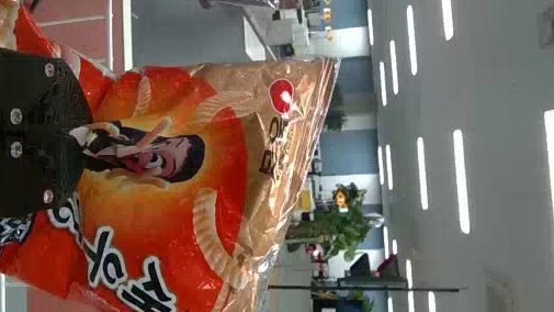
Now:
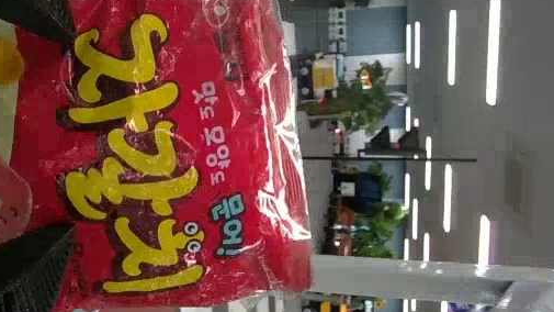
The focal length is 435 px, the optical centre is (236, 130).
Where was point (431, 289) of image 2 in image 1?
out of view
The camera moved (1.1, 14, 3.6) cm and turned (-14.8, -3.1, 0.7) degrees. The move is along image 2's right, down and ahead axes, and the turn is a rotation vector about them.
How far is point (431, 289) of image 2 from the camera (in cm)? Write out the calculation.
Same point in image 1: out of view, so can't triangulate
Depth ≈ 22.1 cm
